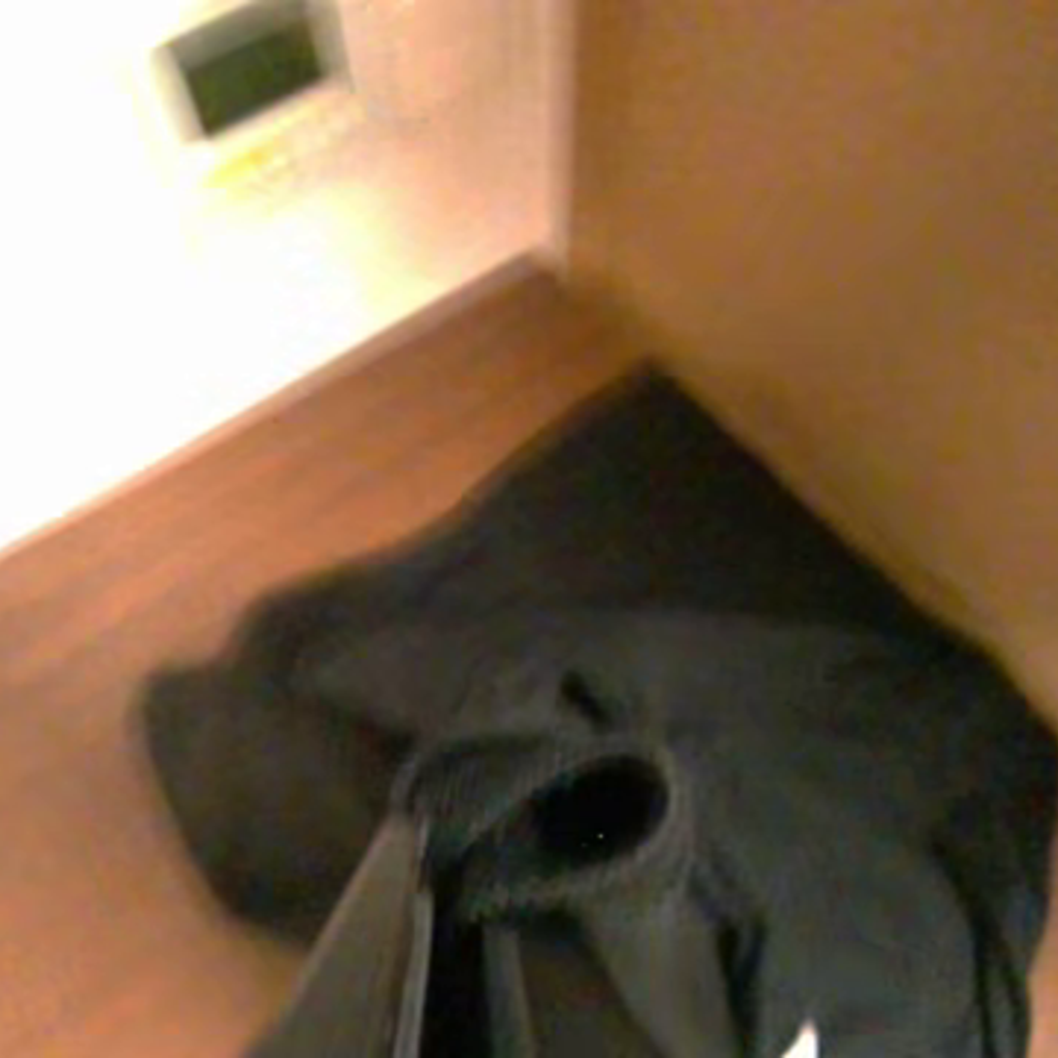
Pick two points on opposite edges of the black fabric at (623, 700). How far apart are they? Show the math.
True span ≈ 40.8 cm
Endpoints: (281, 597), (1049, 828)
Span in the image = √((1049 − 281)² + (828 − 597)²) = 802 px
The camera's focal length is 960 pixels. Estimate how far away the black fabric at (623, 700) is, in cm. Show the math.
Distance from the camera = focal length × true span / span in the image = 960 × 40.8 / 802 = 48.8 cm
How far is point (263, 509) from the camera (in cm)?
58.6
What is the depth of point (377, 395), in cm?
62.8
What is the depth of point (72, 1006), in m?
0.445
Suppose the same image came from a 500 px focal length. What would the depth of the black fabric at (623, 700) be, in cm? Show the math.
Distance from the camera = focal length × true span / span in the image = 500 × 40.8 / 802 = 25.4 cm
